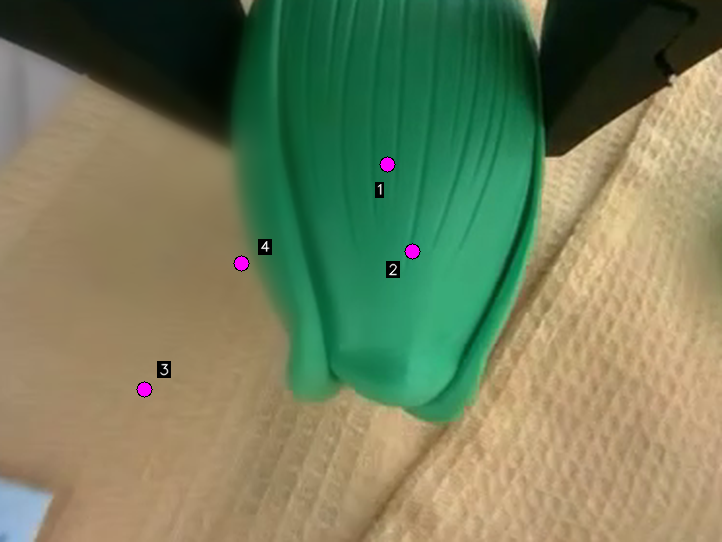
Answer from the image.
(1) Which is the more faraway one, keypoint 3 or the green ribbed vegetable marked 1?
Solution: keypoint 3
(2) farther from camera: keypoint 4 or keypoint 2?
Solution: keypoint 4
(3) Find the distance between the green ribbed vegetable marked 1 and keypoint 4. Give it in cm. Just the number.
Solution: 6.0
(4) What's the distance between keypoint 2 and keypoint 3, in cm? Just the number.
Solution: 6.5
